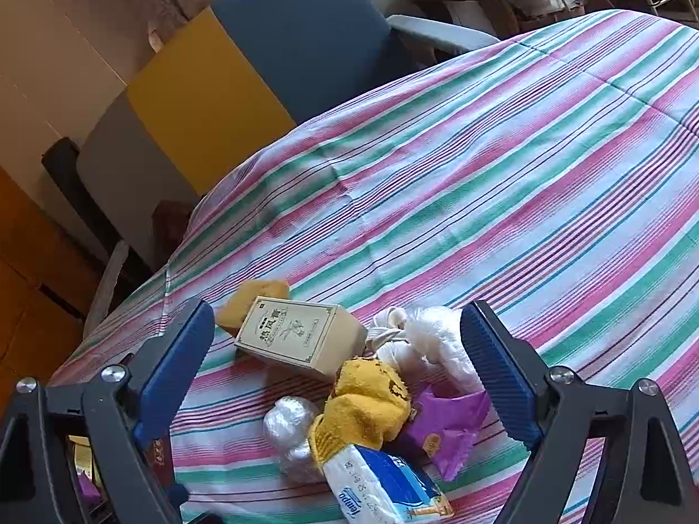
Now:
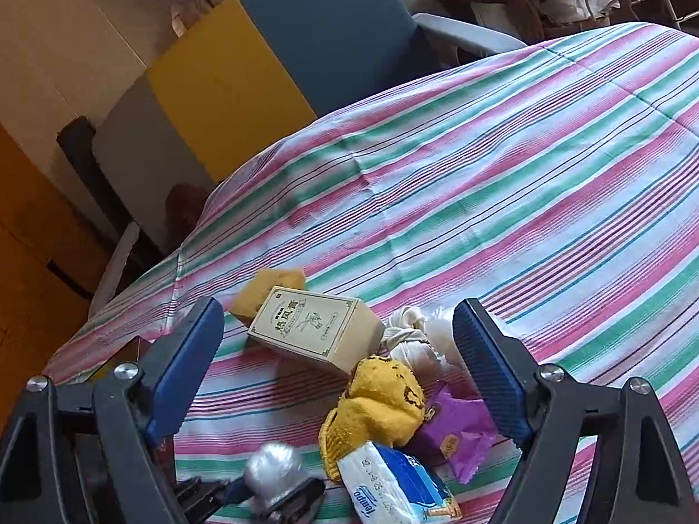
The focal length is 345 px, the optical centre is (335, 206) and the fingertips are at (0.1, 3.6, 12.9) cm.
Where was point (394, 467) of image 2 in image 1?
[377, 468]
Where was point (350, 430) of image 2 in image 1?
[339, 423]
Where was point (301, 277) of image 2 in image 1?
[284, 286]
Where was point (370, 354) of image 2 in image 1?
[354, 356]
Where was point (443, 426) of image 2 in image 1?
[425, 425]
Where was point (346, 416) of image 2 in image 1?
[335, 411]
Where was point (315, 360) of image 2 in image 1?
[299, 367]
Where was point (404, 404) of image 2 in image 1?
[390, 396]
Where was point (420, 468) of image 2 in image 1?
[405, 468]
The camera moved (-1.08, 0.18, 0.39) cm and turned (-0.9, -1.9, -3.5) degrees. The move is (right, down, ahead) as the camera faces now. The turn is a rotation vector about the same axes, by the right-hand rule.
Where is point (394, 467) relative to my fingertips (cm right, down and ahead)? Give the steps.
Same point in image 1: (377, 468)
Lens distortion: too large to triangulate
Depth ≈ 12.3 cm
Right of the camera ≈ 2.7 cm
Down from the camera ≈ 12.0 cm
From the fingertips = (right, down, depth) − fingertips = (2.7, 12.0, 12.3) − (0.1, 3.6, 12.9) = (2.6, 8.4, -0.6) cm
Between the fingers? no
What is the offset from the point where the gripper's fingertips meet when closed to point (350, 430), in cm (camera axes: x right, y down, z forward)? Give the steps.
Same point in image 1: (339, 423)
Lens distortion: too large to triangulate
Depth ≈ 15.7 cm
Right of the camera ≈ 0.8 cm
Down from the camera ≈ 12.0 cm
From the fingertips = (right, down, depth) − fingertips = (0.8, 12.0, 15.7) − (0.1, 3.6, 12.9) = (0.7, 8.4, 2.8) cm
Between the fingers? no
